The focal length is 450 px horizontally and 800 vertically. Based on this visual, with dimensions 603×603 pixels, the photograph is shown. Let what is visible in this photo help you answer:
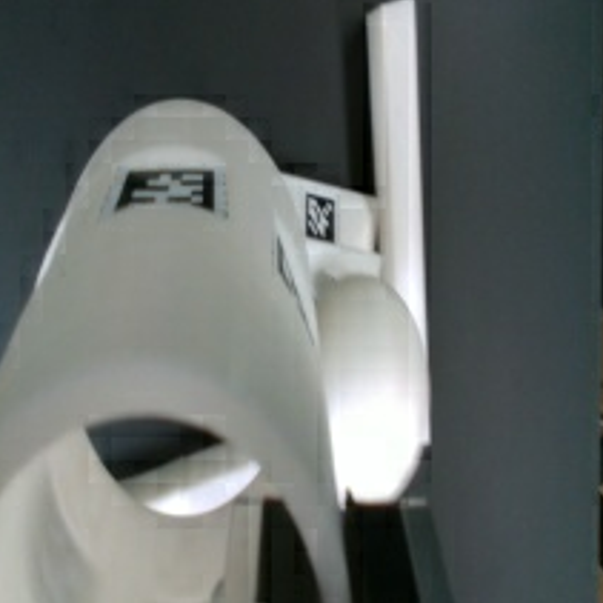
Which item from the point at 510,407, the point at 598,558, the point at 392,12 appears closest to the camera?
the point at 392,12

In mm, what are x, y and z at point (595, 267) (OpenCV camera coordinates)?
(231, -15, 357)

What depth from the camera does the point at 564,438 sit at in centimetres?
37.4

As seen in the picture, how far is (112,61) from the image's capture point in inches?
10.91

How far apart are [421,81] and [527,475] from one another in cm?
20.4

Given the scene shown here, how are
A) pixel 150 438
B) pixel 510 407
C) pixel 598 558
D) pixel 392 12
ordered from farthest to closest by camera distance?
pixel 598 558 → pixel 510 407 → pixel 150 438 → pixel 392 12

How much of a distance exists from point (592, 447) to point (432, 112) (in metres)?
0.218

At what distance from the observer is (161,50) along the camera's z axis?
11.06 inches

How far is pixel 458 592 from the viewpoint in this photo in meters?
0.376

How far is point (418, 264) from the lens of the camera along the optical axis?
0.297 metres

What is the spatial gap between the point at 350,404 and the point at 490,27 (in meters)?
0.212

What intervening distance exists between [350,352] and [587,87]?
0.257 metres

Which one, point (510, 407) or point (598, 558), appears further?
point (598, 558)

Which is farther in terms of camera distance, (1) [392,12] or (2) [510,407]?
(2) [510,407]

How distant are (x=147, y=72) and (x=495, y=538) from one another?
1.093 feet

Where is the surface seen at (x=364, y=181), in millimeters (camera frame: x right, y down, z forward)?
(44, -47, 315)

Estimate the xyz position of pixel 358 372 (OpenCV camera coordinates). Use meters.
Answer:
(0.024, 0.017, 0.193)

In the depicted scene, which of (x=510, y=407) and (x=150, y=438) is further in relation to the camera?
(x=510, y=407)

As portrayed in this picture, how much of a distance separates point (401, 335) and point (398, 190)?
0.104m

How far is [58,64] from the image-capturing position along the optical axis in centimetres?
27.2

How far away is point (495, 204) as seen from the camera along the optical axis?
1.098 ft

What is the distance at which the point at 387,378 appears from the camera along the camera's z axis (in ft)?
0.633

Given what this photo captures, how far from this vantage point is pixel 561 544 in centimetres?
38.9
